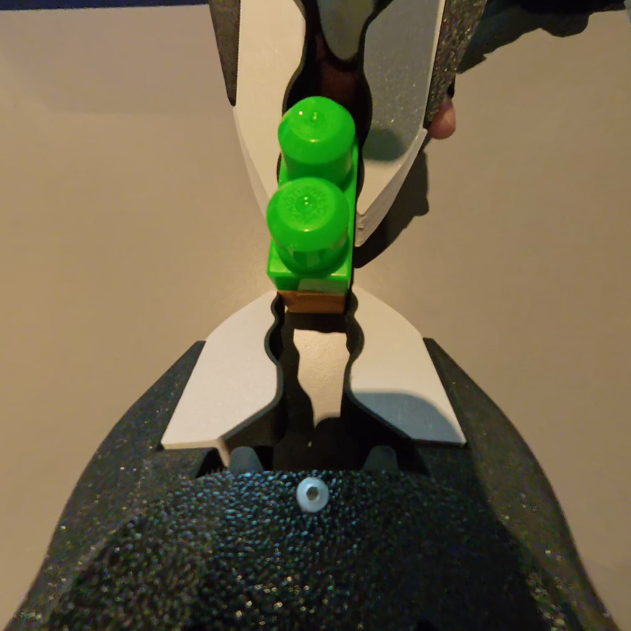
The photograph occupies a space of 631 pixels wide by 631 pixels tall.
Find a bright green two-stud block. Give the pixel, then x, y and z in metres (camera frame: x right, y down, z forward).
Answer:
(312, 211), at (-0.001, -0.032, 0.081)

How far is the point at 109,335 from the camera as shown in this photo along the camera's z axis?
0.506 ft

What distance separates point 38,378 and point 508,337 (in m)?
0.263

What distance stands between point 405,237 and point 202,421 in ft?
0.477

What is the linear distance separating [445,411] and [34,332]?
0.218 meters

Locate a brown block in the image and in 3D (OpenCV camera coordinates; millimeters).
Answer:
(314, 303), at (0, -6, 124)

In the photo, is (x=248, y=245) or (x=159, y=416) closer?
(x=159, y=416)

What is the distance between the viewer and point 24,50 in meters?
0.209

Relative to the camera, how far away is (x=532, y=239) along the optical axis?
157 mm

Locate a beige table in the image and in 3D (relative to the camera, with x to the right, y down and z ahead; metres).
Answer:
[102, 239], at (-0.136, -0.048, 0.169)

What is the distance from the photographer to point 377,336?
9.6cm

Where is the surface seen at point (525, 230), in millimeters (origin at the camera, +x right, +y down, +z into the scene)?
(126, -51, 158)

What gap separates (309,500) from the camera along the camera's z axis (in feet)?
0.171

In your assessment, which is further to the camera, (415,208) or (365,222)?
(415,208)

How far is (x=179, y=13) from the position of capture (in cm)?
21.1

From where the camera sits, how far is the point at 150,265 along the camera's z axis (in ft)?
0.536

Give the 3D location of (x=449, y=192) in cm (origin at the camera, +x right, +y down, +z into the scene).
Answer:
(8.4, -7.8, 16.6)

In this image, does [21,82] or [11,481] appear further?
[21,82]

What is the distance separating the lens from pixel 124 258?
0.541 feet

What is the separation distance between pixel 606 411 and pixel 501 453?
0.421 ft
